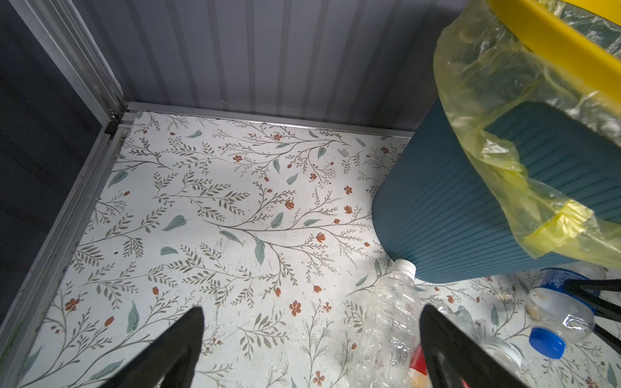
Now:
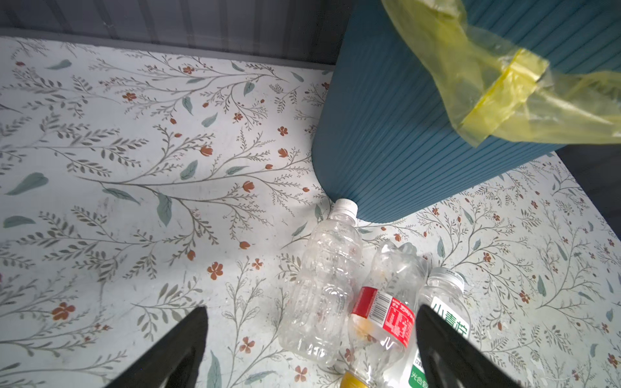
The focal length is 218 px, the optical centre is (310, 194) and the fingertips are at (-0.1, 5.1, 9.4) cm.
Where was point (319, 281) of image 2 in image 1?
[378, 331]
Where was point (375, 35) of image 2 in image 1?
[451, 156]
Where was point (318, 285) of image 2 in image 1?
[377, 335]
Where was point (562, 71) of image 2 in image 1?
[603, 218]
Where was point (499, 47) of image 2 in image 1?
[553, 196]
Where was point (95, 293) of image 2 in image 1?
[213, 313]
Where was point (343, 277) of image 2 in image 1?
[405, 333]
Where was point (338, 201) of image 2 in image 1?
[398, 261]
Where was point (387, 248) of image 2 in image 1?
[442, 310]
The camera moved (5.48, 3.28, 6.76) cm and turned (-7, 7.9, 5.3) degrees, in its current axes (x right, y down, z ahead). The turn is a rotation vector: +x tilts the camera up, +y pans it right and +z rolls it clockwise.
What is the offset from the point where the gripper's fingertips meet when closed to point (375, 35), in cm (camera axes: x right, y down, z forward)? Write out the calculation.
In image 1: (451, 156)
Lens distortion: small
Corrected for the turn = (451, 156) rotated by (7, -7.9, -5.3) degrees = (410, 121)
Parallax in y = 121 - 35 = 86 px
Pixels from centre = 121 - 194 = -73 px
Depth = (focal length * move down - pixels from centre * move ahead) / parallax = (218 * 3.28 - (-73) * 6.76) / 86 = (715.04 - (-493.48)) / 86 = 1208.52 / 86 = 14.1 cm
Right of the camera ~ 4.2 cm
Down from the camera ~ -9.6 cm
Offset = (right, down, depth) - fingertips = (4.2, -9.6, 14.1) - (-0.1, 5.1, 9.4) = (4.3, -14.7, 4.7) cm
Between the fingers? no
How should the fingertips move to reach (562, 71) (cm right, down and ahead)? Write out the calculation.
In image 1: (603, 218)
Lens distortion: small, but non-square pixels can throw off triangulation
Depth by eye ~ 10.3 cm
Right of the camera ~ 11.9 cm
Down from the camera ~ -5.4 cm
Offset = (right, down, depth) - fingertips = (11.9, -5.4, 10.3) - (-0.1, 5.1, 9.4) = (12.0, -10.5, 0.9) cm
Between the fingers? no
